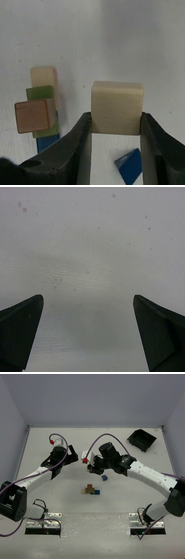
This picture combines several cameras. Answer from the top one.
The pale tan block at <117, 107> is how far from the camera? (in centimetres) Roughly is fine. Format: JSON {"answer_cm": 14}
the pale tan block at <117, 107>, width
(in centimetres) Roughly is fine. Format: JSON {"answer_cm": 3}
